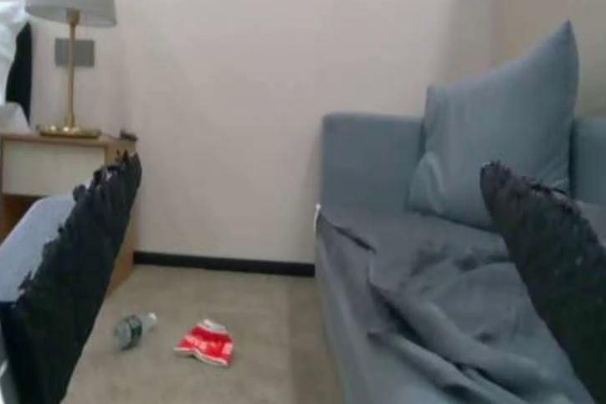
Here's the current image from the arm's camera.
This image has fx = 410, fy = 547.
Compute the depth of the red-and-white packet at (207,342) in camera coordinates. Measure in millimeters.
1212 millimeters
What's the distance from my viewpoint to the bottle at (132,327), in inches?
47.5 inches
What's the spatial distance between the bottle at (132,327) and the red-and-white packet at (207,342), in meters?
0.226 meters
